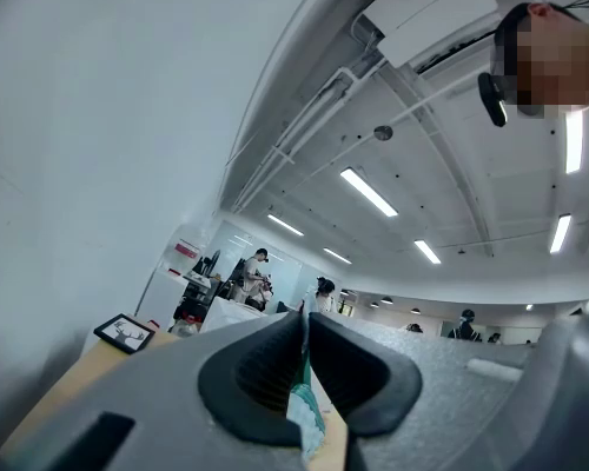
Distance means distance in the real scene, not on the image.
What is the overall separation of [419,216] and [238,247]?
16.392ft

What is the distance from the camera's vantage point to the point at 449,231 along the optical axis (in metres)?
3.434

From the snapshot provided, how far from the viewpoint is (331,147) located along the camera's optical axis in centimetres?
299.8

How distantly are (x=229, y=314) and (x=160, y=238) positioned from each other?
1.029 metres

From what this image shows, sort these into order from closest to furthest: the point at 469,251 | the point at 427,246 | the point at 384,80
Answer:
the point at 384,80 → the point at 427,246 → the point at 469,251

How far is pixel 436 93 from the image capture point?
101.9 cm

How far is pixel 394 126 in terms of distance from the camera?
6.832 feet

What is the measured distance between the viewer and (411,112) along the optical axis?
1.629 metres

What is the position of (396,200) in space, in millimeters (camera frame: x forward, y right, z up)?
(3505, 2231, 750)

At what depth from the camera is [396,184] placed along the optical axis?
3089 millimetres

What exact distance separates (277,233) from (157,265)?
14.888ft

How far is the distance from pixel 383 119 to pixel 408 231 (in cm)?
324.2

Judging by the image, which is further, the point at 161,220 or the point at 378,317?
the point at 378,317

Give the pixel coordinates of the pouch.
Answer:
[306, 405]

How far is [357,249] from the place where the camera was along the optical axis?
6.375 metres

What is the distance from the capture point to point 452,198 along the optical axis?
102.71 inches

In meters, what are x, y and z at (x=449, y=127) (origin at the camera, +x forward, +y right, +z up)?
(1.574, 1.973, 1.365)

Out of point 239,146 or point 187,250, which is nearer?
point 187,250
